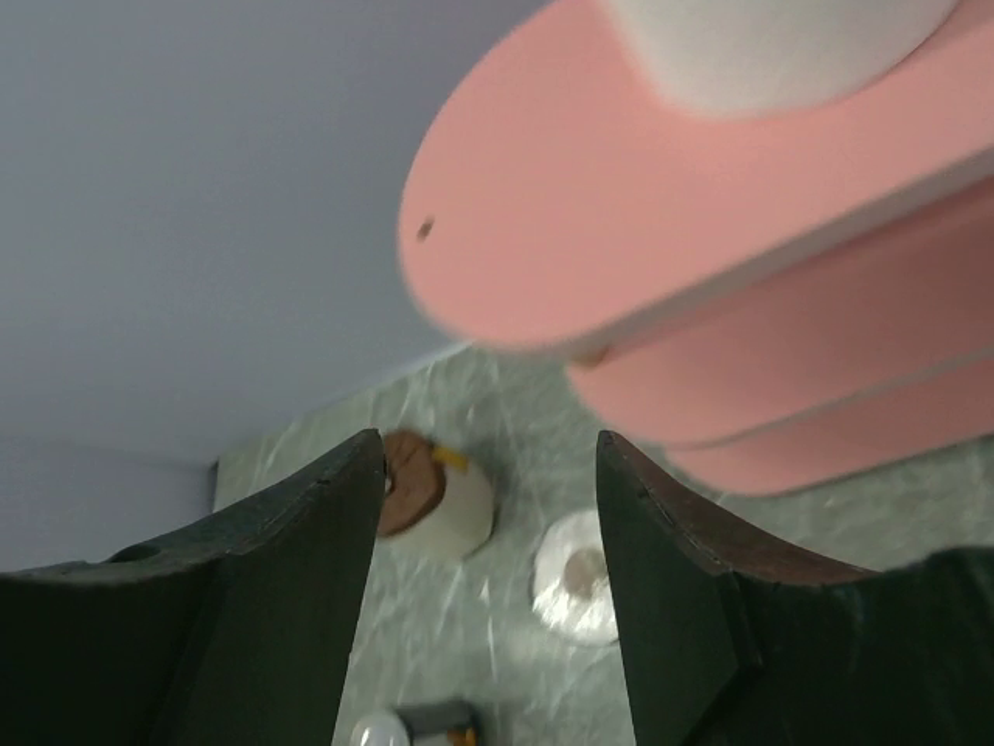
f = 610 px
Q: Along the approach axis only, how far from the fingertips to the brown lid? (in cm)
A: 19.8 cm.
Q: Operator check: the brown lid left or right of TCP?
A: Left.
